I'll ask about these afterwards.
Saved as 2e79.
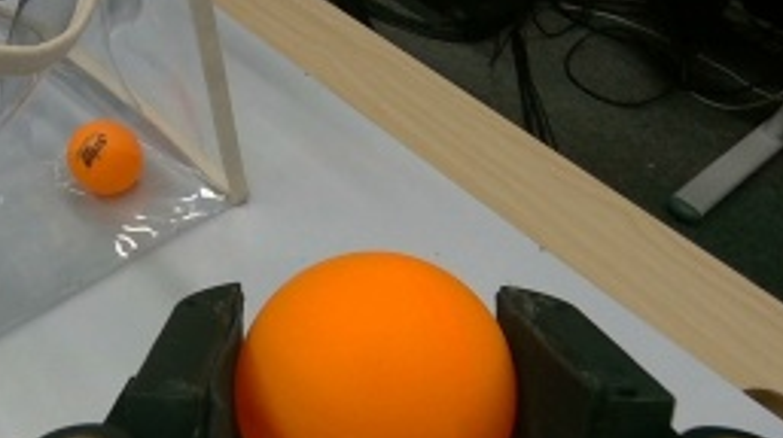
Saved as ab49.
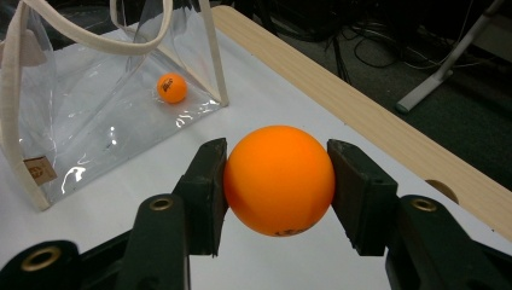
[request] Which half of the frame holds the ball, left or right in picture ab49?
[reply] Left.
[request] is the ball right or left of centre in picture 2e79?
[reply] Left.
